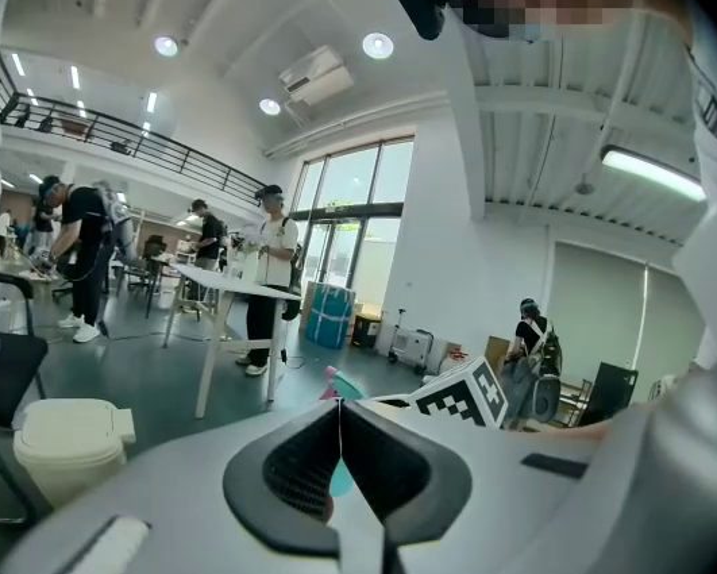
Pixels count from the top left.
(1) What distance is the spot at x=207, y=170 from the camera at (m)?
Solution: 4.07
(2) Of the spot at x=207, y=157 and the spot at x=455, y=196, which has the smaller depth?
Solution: spot at x=455, y=196
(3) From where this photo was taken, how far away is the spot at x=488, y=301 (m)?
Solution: 2.63
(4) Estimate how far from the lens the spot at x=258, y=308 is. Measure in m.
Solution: 1.54
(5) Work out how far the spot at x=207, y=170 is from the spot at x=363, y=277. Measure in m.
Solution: 4.87
